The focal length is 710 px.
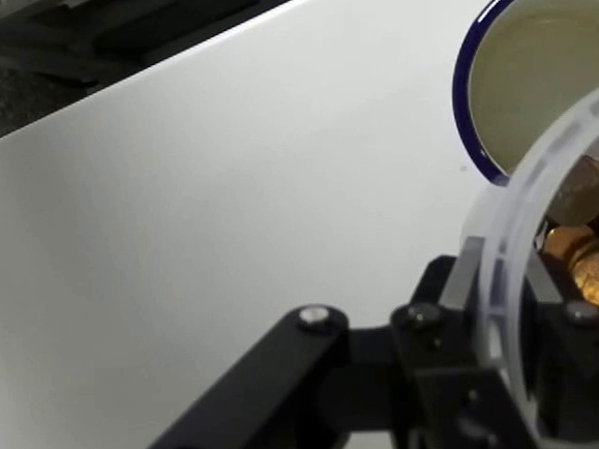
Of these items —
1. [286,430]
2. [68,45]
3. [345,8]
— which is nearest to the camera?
[286,430]

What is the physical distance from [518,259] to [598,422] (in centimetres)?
4.8

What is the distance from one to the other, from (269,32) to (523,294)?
0.240 metres

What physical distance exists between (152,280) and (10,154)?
102mm

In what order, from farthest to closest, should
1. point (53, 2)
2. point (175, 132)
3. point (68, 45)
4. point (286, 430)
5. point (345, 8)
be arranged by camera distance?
1. point (68, 45)
2. point (53, 2)
3. point (175, 132)
4. point (345, 8)
5. point (286, 430)

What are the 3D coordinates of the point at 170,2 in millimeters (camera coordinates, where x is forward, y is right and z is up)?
(1155, -208, 362)

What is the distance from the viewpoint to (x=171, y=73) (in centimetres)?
36.4

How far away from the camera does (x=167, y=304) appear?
15.01 inches

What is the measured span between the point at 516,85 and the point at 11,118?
4.235ft

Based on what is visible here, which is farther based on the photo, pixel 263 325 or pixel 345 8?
pixel 263 325

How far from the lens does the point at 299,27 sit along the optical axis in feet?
1.141

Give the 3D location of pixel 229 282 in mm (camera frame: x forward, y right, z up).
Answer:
(373, -36, -30)

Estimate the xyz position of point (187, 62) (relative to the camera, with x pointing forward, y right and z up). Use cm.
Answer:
(36.2, -5.6, 8.3)

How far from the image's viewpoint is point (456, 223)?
0.345 meters

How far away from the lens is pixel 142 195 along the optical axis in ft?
1.234

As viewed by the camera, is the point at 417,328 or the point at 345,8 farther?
the point at 345,8

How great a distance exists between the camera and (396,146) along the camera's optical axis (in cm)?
34.6

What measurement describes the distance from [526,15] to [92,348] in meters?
0.278

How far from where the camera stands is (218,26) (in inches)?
48.31

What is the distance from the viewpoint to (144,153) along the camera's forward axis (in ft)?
1.223

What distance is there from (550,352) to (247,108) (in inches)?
10.13

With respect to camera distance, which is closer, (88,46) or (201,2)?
(201,2)

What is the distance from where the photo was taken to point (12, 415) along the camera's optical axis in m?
0.408
